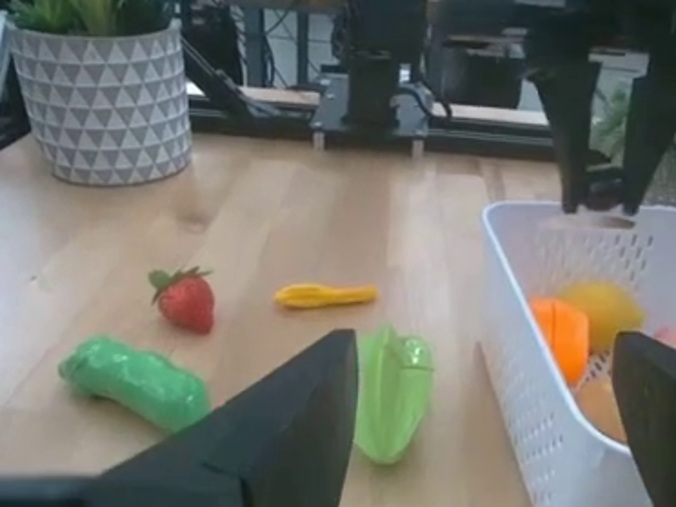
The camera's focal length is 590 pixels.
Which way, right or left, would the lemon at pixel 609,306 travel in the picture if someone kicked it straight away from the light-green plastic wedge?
right
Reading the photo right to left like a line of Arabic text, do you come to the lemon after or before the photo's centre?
before
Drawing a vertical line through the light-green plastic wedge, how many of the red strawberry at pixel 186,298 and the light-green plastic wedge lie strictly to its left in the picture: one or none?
one
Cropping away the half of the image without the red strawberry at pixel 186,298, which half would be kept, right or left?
left
